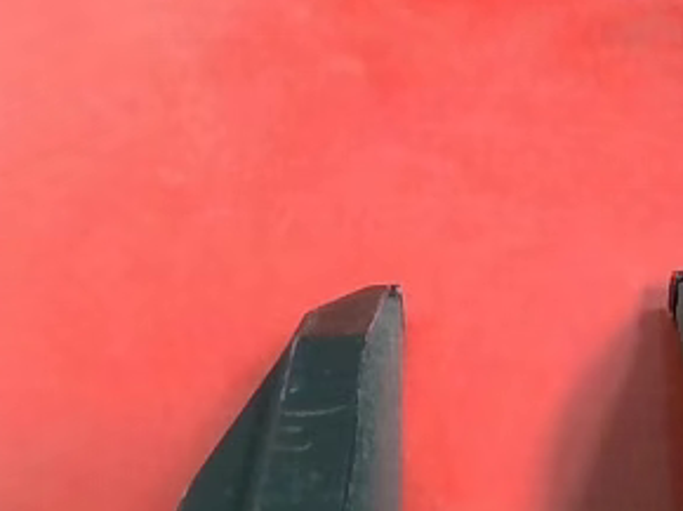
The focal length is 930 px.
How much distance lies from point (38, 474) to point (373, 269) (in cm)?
4.1

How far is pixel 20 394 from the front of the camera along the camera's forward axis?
10.4 centimetres

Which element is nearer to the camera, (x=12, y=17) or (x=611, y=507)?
(x=611, y=507)

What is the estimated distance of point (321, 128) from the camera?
12.0 centimetres

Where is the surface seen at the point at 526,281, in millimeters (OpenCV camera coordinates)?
(21, 3, 106)

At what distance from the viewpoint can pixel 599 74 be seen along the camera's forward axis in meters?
0.12

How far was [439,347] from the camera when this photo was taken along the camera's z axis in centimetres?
10.4

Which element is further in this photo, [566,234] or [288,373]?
[566,234]

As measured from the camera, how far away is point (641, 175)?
0.11 metres

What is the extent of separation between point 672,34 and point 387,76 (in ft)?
0.13

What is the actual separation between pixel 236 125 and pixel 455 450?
0.168 ft

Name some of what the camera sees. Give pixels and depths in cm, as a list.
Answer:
- paddle [288,154]: 11.8 cm

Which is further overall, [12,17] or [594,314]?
[12,17]

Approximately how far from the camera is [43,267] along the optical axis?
0.373 feet

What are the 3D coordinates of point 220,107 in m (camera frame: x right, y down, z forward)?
(-0.016, -0.020, 0.124)

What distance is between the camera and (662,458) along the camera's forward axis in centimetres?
9.4

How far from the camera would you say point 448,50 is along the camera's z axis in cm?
12.4
